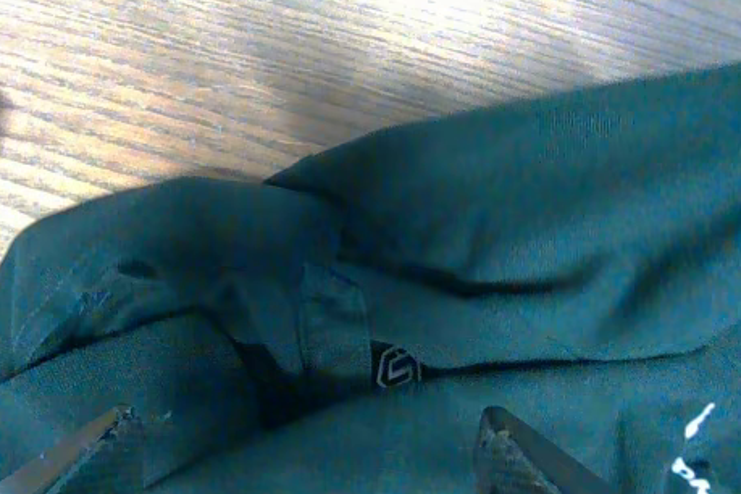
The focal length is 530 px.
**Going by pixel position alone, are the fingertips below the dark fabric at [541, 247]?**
Yes.

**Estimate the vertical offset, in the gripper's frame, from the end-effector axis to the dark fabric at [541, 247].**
Down by 2.2 centimetres.

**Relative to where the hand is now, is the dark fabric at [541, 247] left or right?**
Right.

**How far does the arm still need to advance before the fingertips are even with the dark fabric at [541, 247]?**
12.1 centimetres.

